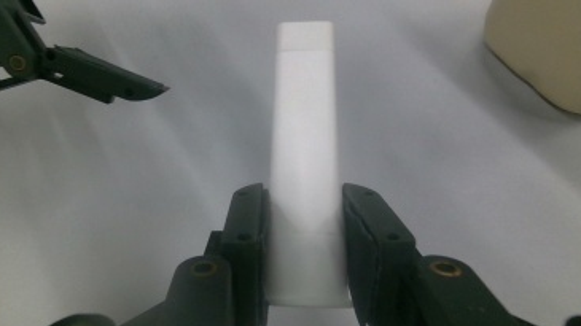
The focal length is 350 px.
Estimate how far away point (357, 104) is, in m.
0.20
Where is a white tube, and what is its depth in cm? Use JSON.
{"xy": [306, 271], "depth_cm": 7.9}
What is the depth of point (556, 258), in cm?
15.1
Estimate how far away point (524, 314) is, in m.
0.14
